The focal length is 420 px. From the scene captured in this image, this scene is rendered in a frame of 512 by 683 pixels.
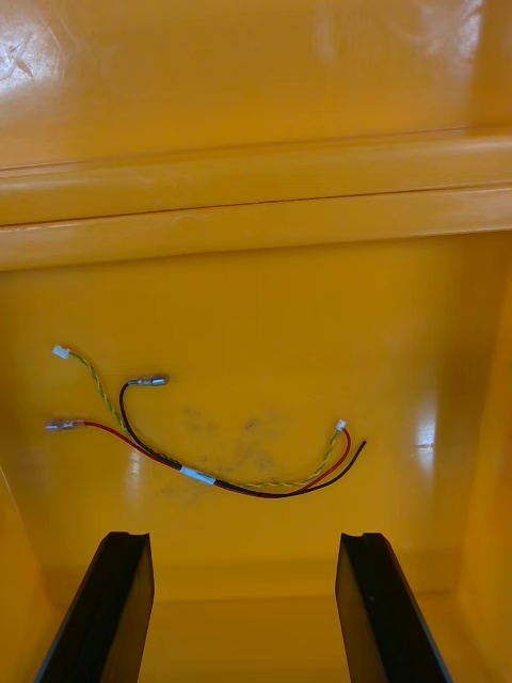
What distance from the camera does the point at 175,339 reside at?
228 millimetres

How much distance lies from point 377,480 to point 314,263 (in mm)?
146

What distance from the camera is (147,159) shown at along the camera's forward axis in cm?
18.5

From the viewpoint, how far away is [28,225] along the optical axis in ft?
0.464

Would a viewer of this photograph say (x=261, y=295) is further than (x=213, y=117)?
Yes

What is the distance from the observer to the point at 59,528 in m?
0.284

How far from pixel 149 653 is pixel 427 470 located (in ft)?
0.733

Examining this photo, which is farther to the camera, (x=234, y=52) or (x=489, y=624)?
(x=489, y=624)

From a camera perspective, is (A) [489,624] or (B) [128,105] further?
(A) [489,624]

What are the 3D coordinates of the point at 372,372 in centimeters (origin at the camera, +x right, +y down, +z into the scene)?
(7.0, 1.8, 23.5)

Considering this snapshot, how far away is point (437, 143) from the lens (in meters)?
0.131

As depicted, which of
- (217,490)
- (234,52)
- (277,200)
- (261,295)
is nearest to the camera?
(277,200)

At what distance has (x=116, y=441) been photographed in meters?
0.255

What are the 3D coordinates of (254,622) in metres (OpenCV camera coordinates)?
(0.005, 0.202, 0.299)

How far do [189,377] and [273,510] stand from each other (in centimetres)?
11.0

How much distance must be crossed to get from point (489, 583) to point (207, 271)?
0.260 m

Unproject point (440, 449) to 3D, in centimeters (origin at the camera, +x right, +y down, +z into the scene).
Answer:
(11.8, 6.6, 25.6)

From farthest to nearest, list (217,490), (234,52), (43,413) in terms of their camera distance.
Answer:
(217,490), (43,413), (234,52)

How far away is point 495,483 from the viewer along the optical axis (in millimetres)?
245

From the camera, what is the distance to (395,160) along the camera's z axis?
13.2 centimetres

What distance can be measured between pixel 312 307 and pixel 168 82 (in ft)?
0.404

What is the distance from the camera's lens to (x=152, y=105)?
7.22 inches

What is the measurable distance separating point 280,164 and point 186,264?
3.56 inches
